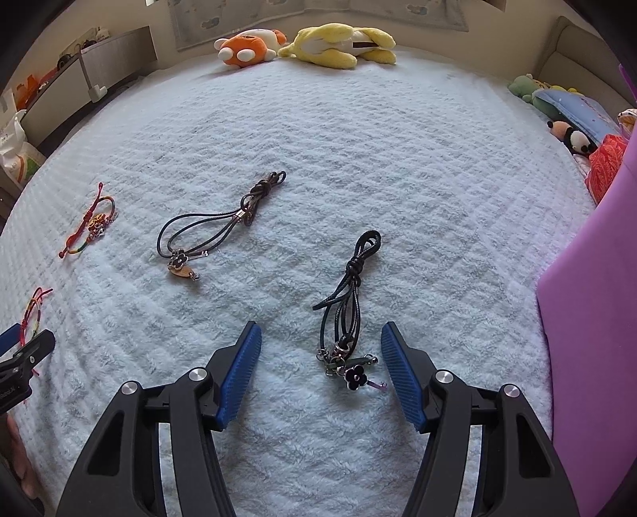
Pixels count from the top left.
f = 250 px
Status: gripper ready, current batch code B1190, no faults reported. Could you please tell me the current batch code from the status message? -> The current batch code is B1190.
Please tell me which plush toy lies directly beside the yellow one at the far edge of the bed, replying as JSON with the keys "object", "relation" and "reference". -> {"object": "orange and white plush toy", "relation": "next to", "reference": "yellow plush toy"}
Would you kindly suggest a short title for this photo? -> Corded Bracelets on a Bed
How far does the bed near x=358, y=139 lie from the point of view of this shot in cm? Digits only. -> 20.3
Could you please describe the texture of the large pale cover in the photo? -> Quilted and fuzzy
